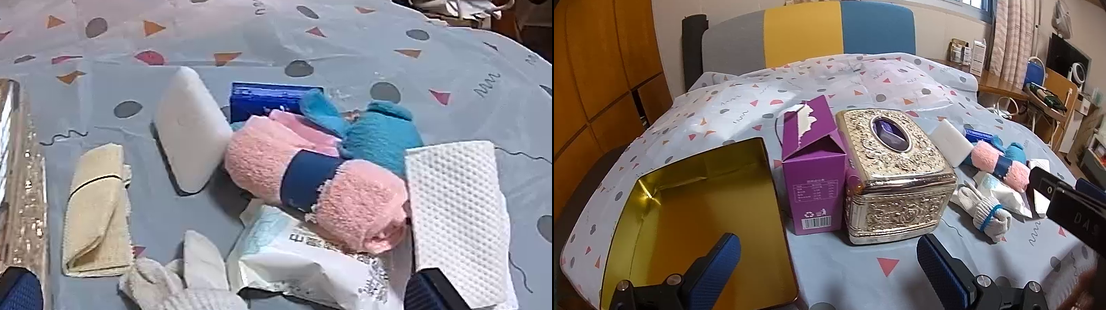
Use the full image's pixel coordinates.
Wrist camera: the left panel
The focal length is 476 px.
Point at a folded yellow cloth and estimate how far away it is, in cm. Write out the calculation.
Position in the image: (98, 212)
Endpoints: (65, 210), (130, 210)
Apparent span = 130 − 65 = 65 px
True span ≈ 4.5 cm
Depth = focal length × true span / apparent span = 476 × 4.5 / 65 = 33.0 cm
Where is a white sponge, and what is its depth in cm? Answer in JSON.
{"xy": [190, 126], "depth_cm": 36.5}
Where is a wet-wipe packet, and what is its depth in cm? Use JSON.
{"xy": [310, 266], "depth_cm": 25.5}
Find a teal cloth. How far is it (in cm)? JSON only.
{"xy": [376, 131], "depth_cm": 31.1}
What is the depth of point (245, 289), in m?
0.28
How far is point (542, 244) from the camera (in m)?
0.29
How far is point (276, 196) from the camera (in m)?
0.30
